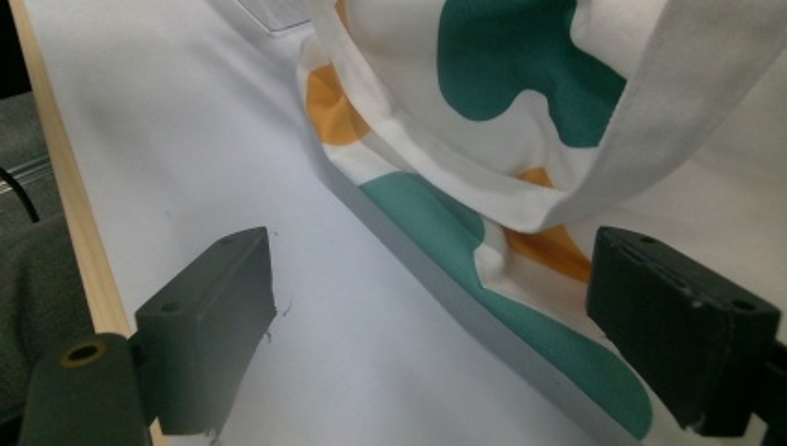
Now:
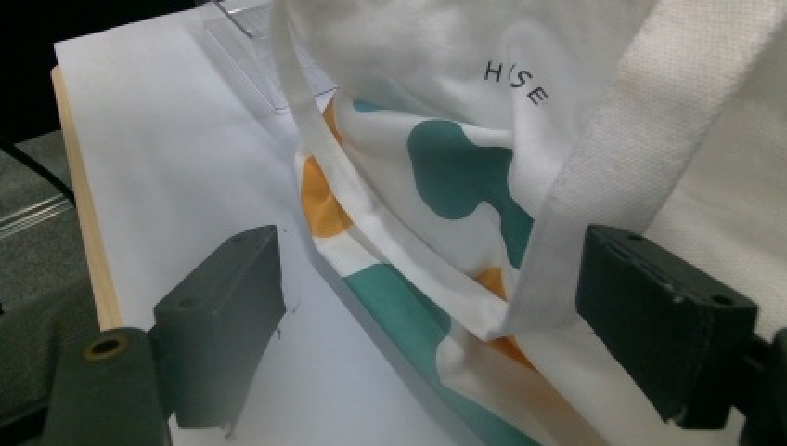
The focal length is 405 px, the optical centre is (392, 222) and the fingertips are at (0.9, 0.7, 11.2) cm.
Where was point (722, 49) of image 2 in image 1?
out of view
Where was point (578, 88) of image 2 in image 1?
out of view
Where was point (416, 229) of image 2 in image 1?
[440, 135]
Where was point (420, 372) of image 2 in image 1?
[454, 277]
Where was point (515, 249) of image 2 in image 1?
[576, 127]
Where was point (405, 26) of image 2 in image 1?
out of view
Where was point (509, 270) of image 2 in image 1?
[562, 157]
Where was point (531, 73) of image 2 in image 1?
out of view
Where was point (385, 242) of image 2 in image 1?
[406, 148]
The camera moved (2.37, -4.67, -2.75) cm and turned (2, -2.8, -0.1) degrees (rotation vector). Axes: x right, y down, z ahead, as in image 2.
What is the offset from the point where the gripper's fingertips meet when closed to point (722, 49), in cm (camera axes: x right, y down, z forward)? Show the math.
Match in image 1: out of view, so can't triangulate
Depth by eye ≈ 8.7 cm
Right of the camera = (x - centre x) · depth / focal length = (722 - 392) · 8.7 / 405 = 7.1 cm
Down from the camera = (y - centre y) · depth / focal length = (49 - 222) · 8.7 / 405 = -3.7 cm
Offset = (right, down, depth) - fingertips = (7.1, -3.7, 8.7) - (0.9, 0.7, 11.2) = (6.2, -4.4, -2.5) cm
Between the fingers? no
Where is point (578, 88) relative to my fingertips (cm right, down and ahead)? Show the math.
Match in image 1: out of view, so can't triangulate
Depth by eye ≈ 15.5 cm
Right of the camera = (x - centre x) · depth / focal length = (578 - 392) · 15.5 / 405 = 7.1 cm
Down from the camera = (y - centre y) · depth / focal length = (88 - 222) · 15.5 / 405 = -5.1 cm
Offset = (right, down, depth) - fingertips = (7.1, -5.1, 15.5) - (0.9, 0.7, 11.2) = (6.2, -5.8, 4.3) cm
Between the fingers? no
